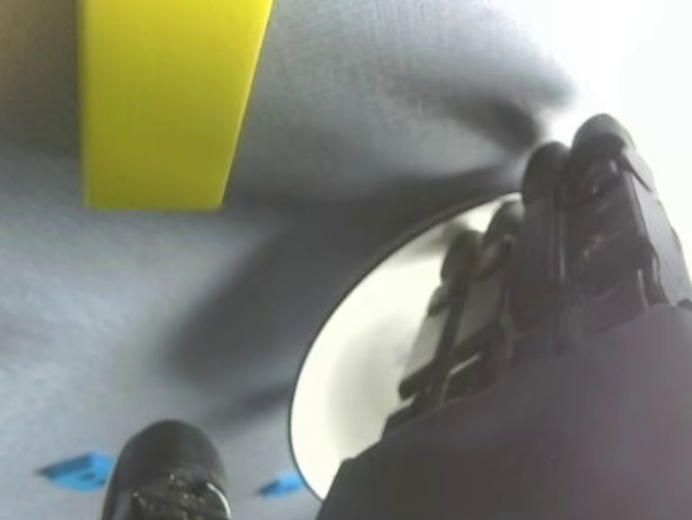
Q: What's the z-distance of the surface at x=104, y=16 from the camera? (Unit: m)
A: about 0.095 meters
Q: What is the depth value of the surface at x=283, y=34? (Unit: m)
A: about 0.125 meters
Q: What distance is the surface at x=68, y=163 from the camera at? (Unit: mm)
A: about 136 millimeters
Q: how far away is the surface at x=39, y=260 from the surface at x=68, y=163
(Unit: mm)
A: about 35 millimeters
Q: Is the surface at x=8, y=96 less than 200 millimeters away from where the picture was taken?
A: yes
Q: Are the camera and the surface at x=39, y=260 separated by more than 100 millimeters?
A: yes
